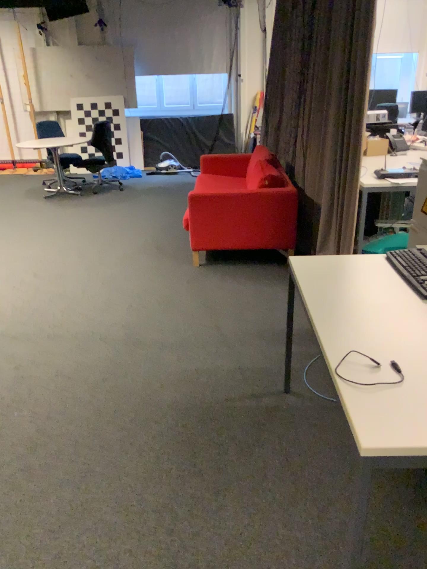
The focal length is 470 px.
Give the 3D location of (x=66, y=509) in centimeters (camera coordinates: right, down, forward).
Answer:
(-55, 86, 176)

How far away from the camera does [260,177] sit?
4.24 m

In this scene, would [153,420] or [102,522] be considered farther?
[153,420]

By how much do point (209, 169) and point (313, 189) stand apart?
133 centimetres

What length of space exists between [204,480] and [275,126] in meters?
3.17

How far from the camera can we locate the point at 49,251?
445 cm

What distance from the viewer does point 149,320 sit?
313 cm

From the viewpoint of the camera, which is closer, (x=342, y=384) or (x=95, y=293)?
(x=342, y=384)

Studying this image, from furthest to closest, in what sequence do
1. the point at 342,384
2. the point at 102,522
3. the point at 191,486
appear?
the point at 191,486
the point at 102,522
the point at 342,384

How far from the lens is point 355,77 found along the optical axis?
283 cm

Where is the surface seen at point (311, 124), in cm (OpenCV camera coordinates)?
(79, -123, 375)

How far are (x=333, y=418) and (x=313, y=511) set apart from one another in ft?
1.79

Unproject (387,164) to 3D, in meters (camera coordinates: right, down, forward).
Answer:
(1.42, -0.93, 3.84)

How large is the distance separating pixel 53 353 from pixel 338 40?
2875mm

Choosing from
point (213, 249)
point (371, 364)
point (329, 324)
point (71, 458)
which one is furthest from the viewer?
point (213, 249)

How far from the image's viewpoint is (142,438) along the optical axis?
210 cm

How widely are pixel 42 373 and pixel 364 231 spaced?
2874mm

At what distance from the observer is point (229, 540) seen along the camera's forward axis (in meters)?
1.63

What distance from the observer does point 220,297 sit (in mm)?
3406

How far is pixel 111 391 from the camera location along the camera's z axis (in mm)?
2424

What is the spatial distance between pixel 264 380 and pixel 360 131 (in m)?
1.67

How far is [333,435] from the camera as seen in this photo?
207cm

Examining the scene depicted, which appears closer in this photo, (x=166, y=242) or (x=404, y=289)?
(x=404, y=289)
